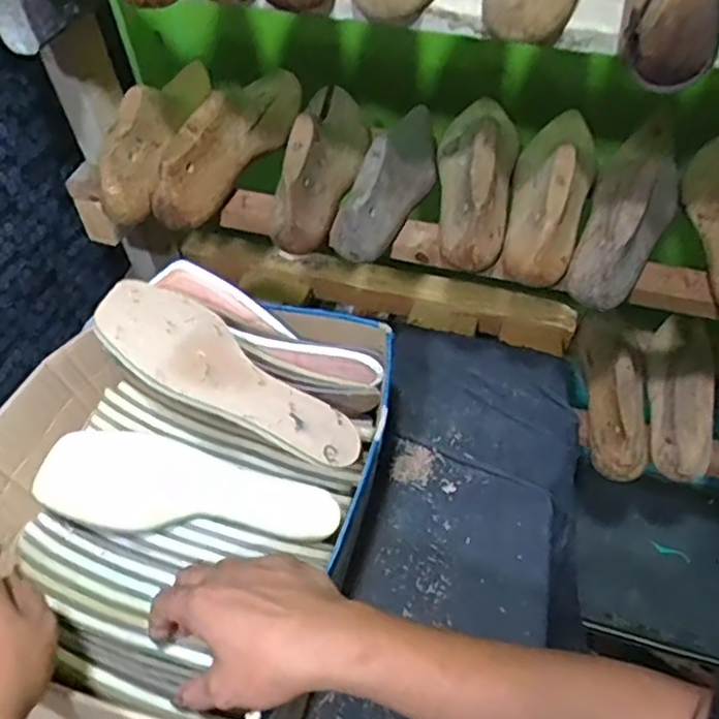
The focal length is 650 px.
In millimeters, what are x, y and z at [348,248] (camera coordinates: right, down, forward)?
(-10, -100, 584)

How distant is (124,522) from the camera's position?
515 mm

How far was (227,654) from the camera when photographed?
1.315ft

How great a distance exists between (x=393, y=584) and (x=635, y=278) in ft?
1.19

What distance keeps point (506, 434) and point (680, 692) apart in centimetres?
35.3

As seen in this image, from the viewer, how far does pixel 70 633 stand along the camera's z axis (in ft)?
1.57

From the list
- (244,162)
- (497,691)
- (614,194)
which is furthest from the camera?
(244,162)

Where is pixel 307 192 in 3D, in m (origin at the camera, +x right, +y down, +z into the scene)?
(-0.047, -0.151, 0.588)

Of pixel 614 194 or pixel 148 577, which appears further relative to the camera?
pixel 614 194

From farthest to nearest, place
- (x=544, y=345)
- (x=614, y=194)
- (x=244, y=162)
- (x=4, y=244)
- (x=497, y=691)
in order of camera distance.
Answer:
1. (x=544, y=345)
2. (x=4, y=244)
3. (x=244, y=162)
4. (x=614, y=194)
5. (x=497, y=691)

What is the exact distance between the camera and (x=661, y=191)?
1.977ft

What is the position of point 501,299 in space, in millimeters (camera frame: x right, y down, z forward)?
(180, -77, 823)

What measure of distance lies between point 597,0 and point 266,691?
1.694ft

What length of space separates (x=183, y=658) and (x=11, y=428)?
10.36 inches

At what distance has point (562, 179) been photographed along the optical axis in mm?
553

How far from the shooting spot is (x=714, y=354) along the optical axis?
779mm

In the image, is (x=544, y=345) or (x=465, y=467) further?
(x=544, y=345)

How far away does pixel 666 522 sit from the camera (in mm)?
941

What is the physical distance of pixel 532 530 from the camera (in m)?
0.66

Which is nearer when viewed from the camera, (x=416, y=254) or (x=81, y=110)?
(x=416, y=254)

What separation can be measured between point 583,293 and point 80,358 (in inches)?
18.65

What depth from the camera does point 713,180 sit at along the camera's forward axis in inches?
24.62

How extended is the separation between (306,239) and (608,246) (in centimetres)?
26.0
